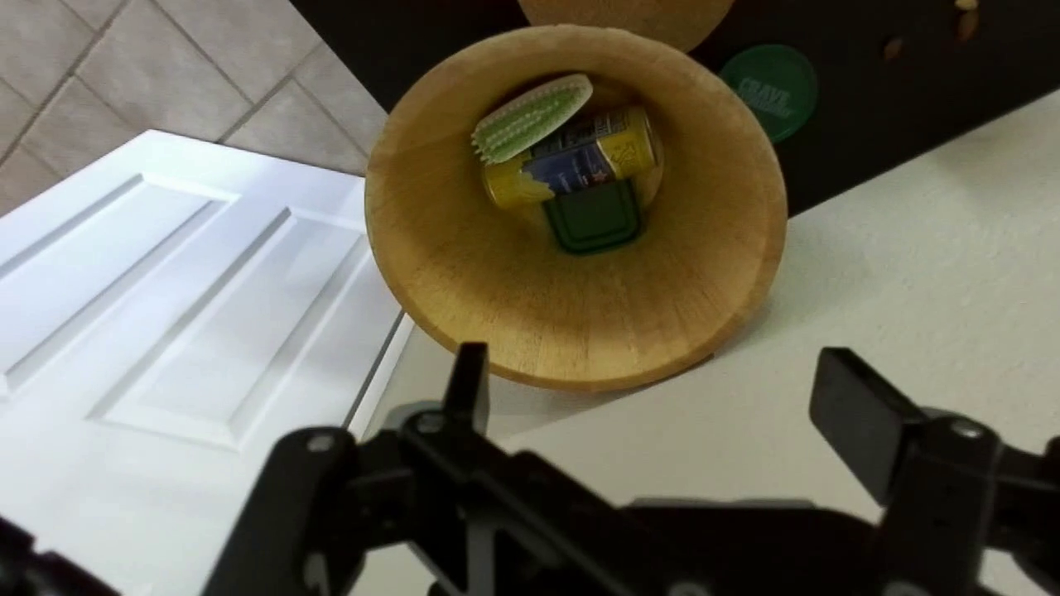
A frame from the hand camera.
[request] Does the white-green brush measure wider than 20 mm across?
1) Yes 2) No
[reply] 1) Yes
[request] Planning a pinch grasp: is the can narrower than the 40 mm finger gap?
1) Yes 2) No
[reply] 2) No
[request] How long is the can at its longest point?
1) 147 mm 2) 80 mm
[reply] 1) 147 mm
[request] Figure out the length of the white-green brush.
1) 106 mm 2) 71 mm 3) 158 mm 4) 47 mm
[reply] 1) 106 mm
